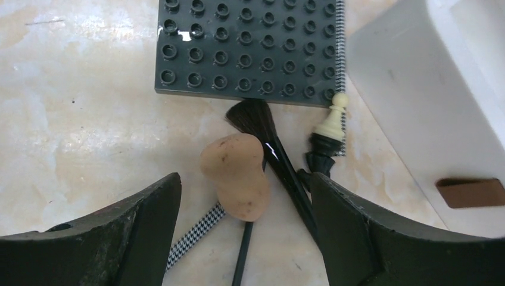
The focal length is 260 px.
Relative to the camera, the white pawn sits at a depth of 7.0 in.
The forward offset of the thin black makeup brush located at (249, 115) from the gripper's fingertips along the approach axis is 1.8 in.
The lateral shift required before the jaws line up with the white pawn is 2.2 in to the right.
